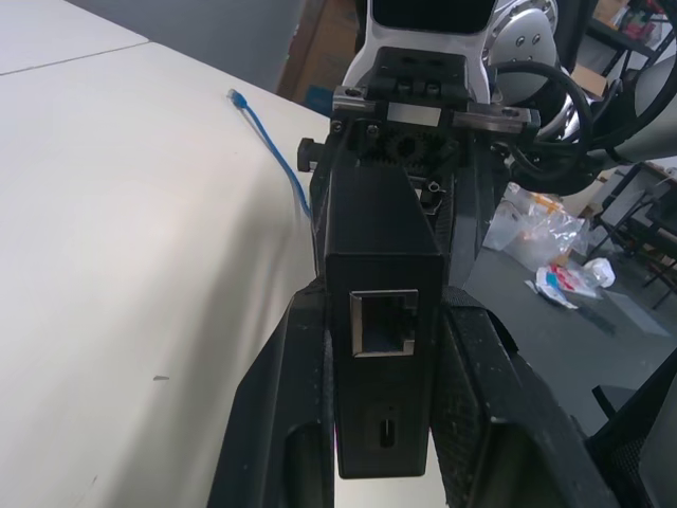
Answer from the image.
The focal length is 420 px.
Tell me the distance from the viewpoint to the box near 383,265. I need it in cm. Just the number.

7.2

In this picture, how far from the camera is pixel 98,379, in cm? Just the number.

16.8

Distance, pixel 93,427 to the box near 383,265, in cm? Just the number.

14.3

